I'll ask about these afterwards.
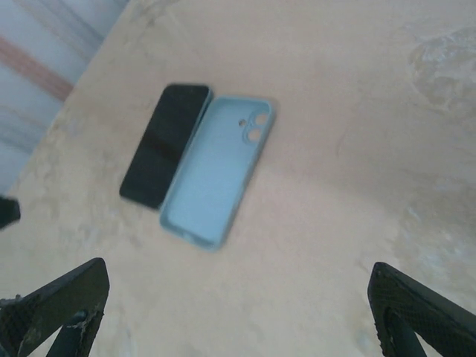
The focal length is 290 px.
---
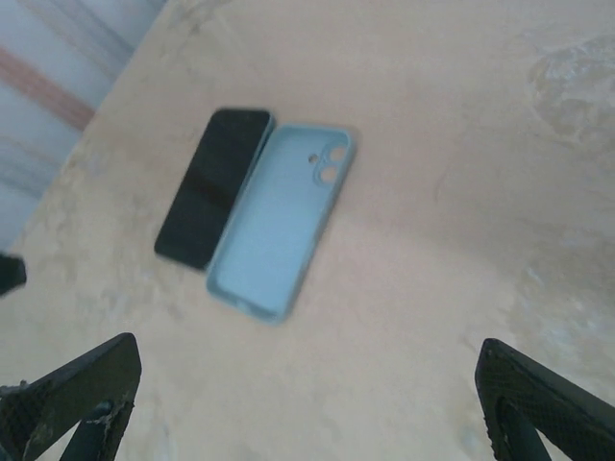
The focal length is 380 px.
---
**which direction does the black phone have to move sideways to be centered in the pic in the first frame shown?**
right

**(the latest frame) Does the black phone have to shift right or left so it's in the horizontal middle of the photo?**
right

